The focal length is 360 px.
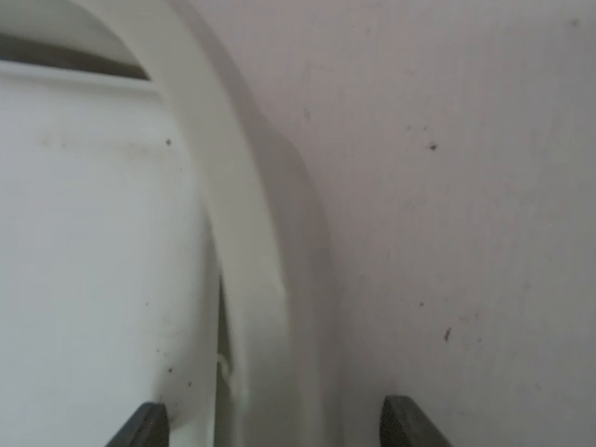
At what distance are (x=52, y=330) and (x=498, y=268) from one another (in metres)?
0.111

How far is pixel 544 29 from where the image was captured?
8.4 centimetres

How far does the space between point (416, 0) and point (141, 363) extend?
0.111 metres

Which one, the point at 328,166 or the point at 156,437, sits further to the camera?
the point at 328,166

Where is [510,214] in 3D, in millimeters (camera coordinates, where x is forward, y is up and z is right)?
(89, 2, 46)

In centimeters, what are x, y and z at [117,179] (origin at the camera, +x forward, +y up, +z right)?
(8.4, 1.0, -4.5)

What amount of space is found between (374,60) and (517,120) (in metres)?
0.035

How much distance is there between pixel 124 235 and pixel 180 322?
0.026m

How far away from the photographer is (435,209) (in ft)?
0.310

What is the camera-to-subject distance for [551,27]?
0.275 ft

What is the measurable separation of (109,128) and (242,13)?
0.056 metres

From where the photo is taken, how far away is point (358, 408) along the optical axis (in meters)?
0.106

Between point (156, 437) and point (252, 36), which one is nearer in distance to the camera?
point (156, 437)

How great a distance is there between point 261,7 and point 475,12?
56 mm

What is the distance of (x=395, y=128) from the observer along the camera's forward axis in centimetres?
9.6

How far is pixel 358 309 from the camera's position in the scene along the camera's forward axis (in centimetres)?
10.4

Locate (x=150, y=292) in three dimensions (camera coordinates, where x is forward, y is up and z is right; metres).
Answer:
(0.091, -0.017, -0.039)

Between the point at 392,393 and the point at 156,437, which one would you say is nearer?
the point at 156,437

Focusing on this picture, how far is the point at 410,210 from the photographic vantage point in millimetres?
96

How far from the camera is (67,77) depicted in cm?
7.5

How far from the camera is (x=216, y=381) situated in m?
0.108
